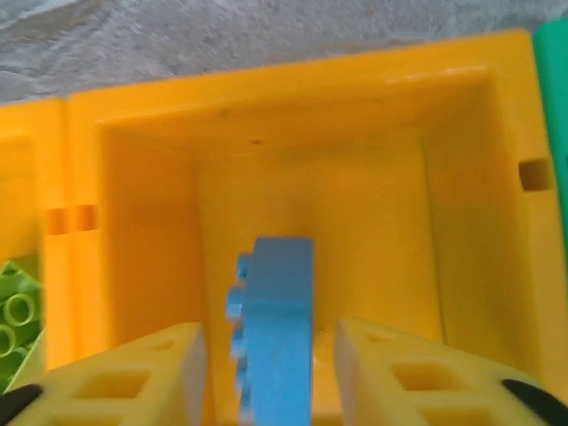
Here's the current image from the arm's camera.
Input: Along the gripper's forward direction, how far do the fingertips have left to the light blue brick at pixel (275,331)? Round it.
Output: approx. 1cm
